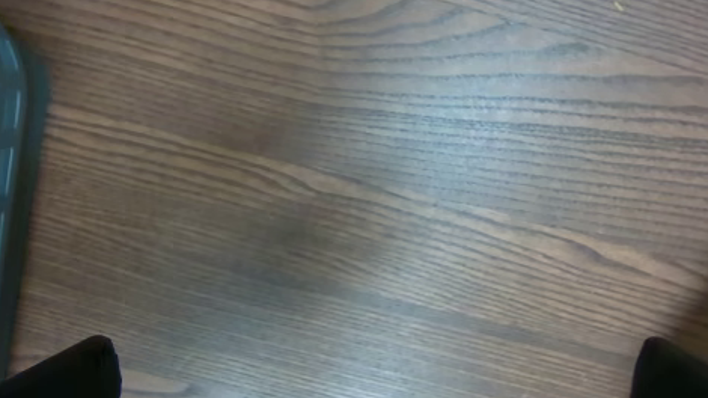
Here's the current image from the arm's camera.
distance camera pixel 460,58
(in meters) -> 0.308 meters
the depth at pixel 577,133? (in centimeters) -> 31.4 centimeters
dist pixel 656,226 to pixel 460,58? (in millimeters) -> 174 millimeters
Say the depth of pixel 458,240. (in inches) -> 12.8 inches
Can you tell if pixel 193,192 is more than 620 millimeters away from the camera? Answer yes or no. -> no
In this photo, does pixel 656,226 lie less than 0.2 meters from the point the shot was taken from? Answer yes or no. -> no
